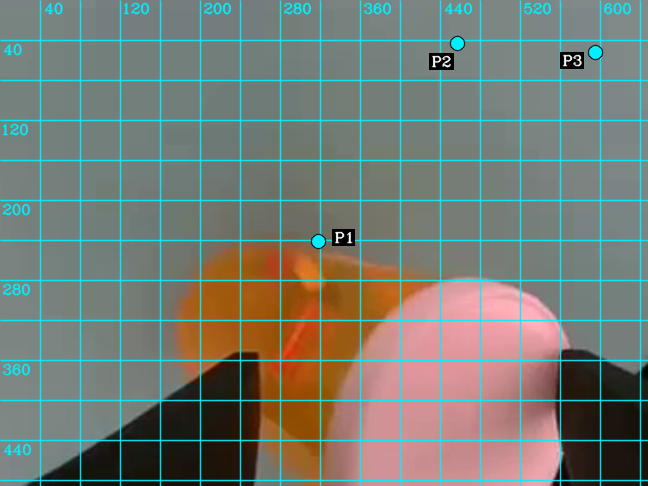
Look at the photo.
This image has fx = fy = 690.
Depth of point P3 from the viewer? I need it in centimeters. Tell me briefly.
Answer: The camera sees point P3 at a depth of 14.5 cm.
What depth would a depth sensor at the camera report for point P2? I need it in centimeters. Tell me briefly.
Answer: The camera sees point P2 at a depth of 14.1 cm.
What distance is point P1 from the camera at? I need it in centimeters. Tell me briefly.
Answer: Along the camera's viewing axis, point P1 is 15.0 cm out.
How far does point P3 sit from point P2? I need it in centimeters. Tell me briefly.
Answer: The distance from point P2 to point P3 is 3.0 cm.
